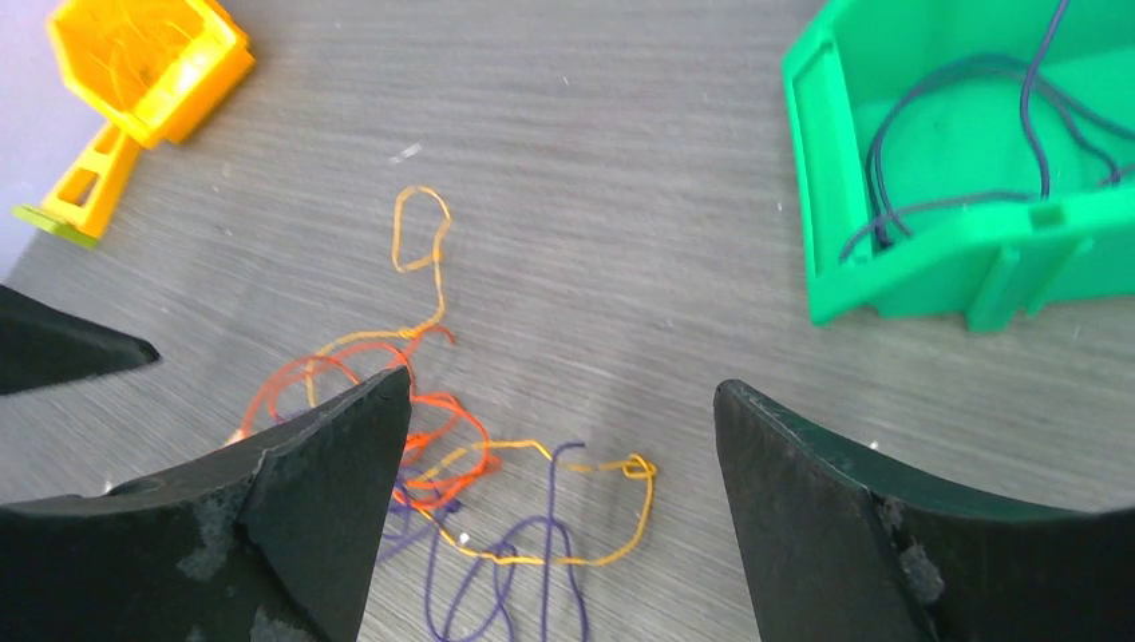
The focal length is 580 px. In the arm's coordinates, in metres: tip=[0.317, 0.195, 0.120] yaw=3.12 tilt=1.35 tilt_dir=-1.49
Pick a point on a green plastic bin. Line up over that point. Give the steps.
Green plastic bin: pixel (995, 260)
Going straight down, the gripper lands at: (666, 465)
Error right in the image ~ 0.111 m
Error up in the image ~ 0.033 m
Image right, in the arm's axes = (cos(yaw), sin(yaw)) = (cos(3.12), sin(3.12)) = (-1.000, 0.022)
Image up, in the arm's axes = (-sin(yaw), cos(yaw)) = (-0.022, -1.000)
Move = error right * image right + error up * image up = 0.111 * (-1.000, 0.022) + 0.033 * (-0.022, -1.000) = (-0.112, -0.031) m
Goal = tip + move = (0.317, 0.195) + (-0.112, -0.031) = (0.205, 0.164) m
Length of the move = sqrt((-0.112)**2 + (-0.031)**2) = 0.116 m
Already lined up (within 0.02 m)? 0.116 >= 0.02, so no
